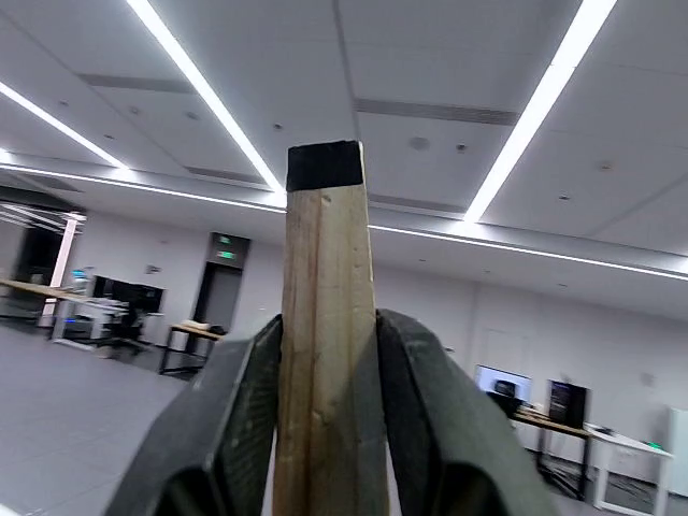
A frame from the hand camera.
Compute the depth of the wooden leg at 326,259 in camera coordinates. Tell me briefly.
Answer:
Around 9.8 centimetres.
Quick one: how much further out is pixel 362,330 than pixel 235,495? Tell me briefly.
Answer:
2.9 centimetres farther.
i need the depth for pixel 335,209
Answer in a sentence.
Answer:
It's roughly 10.4 centimetres from the lens.
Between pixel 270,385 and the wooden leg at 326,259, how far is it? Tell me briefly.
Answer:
Straight line: 3.9 centimetres.
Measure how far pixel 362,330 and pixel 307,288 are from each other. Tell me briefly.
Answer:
About 2.0 centimetres.
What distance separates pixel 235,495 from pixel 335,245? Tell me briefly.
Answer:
Straight line: 6.7 centimetres.
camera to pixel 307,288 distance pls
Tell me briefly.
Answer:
9.4 centimetres from the camera.
